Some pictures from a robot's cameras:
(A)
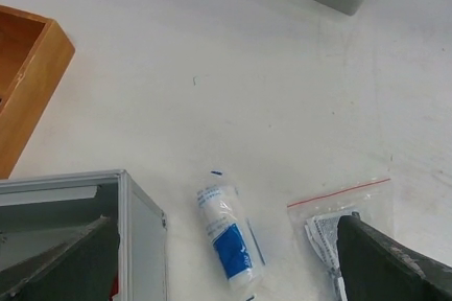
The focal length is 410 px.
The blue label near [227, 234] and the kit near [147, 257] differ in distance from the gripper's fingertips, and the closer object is the kit.
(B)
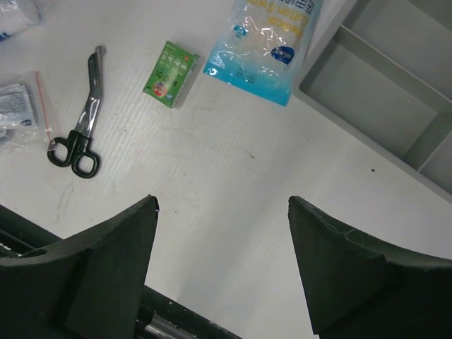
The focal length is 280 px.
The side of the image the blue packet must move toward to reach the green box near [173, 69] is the left.
